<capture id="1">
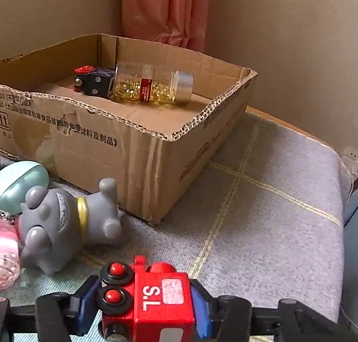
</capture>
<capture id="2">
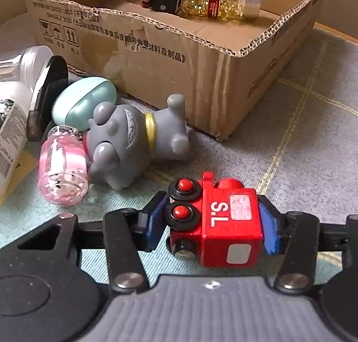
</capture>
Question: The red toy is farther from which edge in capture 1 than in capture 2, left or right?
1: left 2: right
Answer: 2

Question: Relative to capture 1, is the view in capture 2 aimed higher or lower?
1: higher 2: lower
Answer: 2

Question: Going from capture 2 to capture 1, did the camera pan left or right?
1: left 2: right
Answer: 2

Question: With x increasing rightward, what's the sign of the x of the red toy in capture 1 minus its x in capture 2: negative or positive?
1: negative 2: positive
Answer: 1

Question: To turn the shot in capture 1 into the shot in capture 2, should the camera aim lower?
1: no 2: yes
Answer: 2

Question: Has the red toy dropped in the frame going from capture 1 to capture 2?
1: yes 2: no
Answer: 2

